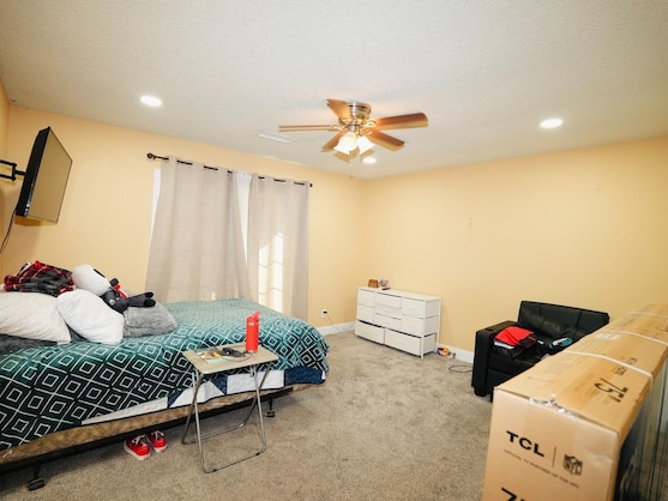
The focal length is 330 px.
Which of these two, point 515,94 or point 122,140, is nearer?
point 515,94

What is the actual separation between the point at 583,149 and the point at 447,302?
7.23 ft

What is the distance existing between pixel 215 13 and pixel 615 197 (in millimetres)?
3713

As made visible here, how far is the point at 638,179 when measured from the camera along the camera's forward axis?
3.18 m

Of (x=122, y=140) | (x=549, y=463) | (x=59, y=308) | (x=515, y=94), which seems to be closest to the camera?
(x=549, y=463)

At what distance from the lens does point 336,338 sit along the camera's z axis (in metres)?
4.85

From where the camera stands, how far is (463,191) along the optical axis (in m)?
4.33

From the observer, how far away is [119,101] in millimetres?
2588

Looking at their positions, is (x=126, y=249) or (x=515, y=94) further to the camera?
(x=126, y=249)

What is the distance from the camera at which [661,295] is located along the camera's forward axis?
3.05 metres

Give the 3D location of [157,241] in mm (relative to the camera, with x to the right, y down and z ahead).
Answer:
(-1879, -96, 3418)

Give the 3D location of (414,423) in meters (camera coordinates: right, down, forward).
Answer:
(0.63, 1.37, 2.66)

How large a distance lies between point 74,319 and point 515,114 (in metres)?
3.42

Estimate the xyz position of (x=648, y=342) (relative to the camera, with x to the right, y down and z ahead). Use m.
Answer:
(1.00, 0.29, 1.12)

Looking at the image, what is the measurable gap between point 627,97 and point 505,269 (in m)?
2.05

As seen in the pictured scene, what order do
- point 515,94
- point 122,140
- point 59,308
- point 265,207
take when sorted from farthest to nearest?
point 265,207 → point 122,140 → point 515,94 → point 59,308

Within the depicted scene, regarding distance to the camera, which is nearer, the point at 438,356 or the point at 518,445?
the point at 518,445

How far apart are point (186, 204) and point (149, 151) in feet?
2.13

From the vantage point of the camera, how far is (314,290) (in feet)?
16.2

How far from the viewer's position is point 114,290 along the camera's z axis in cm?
238

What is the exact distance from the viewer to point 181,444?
2176 millimetres

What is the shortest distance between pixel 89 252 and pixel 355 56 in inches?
118

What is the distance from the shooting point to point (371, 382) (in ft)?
11.1
